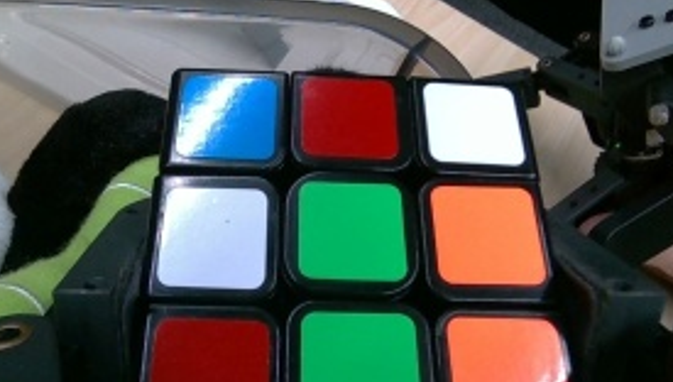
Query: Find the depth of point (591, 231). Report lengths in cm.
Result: 22.1
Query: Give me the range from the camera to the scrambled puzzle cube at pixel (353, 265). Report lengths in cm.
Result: 8.1
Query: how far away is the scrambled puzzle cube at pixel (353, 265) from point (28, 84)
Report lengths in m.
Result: 0.251
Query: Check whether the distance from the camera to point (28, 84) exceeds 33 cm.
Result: Nope.
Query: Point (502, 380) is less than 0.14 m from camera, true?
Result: Yep.
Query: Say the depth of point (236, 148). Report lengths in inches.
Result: 3.5
